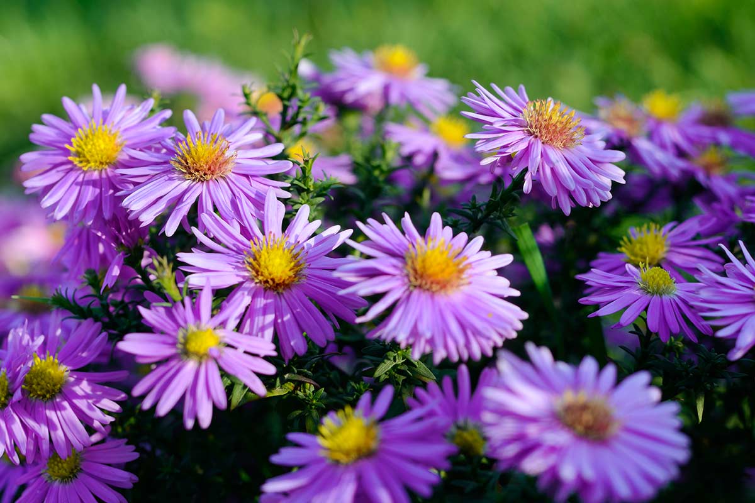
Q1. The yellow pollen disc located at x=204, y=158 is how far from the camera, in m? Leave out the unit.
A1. 0.191

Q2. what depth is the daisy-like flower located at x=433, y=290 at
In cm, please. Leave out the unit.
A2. 17.3

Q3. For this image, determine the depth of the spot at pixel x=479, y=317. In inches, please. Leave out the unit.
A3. 6.7

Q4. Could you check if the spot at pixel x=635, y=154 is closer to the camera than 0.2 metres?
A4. No

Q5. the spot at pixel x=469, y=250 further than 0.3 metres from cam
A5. No

